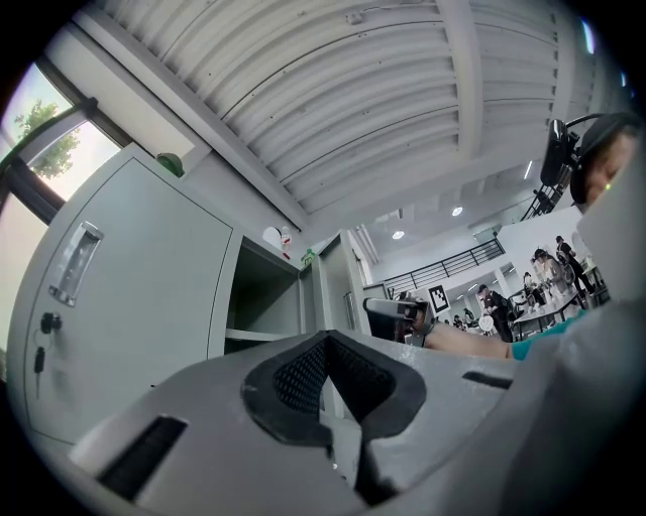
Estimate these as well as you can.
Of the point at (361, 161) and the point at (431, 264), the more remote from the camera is the point at (431, 264).
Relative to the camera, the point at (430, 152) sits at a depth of 1.14 meters.
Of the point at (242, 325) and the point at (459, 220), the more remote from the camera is the point at (459, 220).
